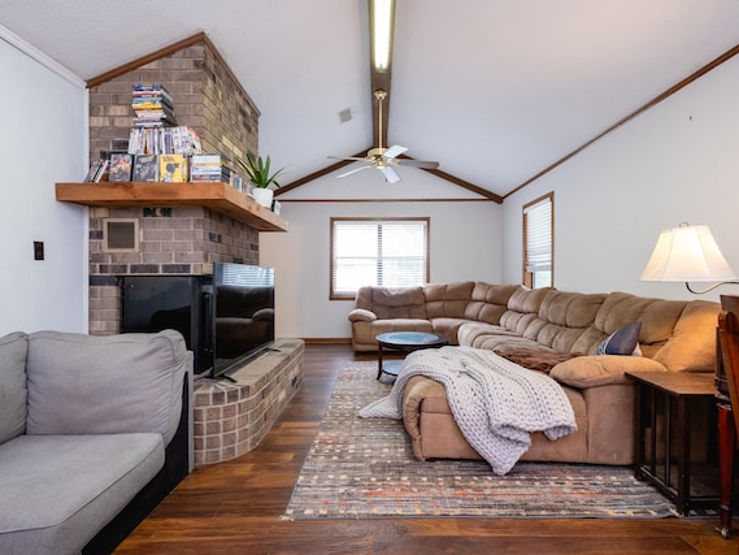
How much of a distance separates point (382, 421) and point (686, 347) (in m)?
1.93

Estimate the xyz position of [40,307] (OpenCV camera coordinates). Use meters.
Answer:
(-1.86, 0.17, 2.35)

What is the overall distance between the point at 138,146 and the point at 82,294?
1025 millimetres

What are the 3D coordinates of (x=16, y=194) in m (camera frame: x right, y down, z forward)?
(-1.85, -0.44, 2.17)

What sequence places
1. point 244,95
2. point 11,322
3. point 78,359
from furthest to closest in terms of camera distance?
point 244,95
point 11,322
point 78,359

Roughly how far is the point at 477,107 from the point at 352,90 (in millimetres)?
1273

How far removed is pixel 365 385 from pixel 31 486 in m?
2.88

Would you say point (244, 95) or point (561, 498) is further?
point (244, 95)

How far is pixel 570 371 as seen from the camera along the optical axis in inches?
89.0

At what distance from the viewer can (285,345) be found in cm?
394

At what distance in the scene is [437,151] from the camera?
5.81 meters

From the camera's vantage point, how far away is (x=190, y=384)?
215cm

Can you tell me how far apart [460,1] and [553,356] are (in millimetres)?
2539

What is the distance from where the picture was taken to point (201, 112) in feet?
8.88

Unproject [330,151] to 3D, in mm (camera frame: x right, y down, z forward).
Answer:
(-553, -1801, 5856)

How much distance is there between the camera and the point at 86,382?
177cm

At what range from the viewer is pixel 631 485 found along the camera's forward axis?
6.80 feet

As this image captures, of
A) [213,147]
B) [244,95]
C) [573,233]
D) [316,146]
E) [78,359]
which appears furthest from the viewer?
[316,146]

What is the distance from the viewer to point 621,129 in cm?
354

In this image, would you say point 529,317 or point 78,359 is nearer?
point 78,359

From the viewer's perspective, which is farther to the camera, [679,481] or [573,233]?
[573,233]

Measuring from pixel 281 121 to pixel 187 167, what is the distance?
7.04 feet

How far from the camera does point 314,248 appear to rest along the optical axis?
672cm
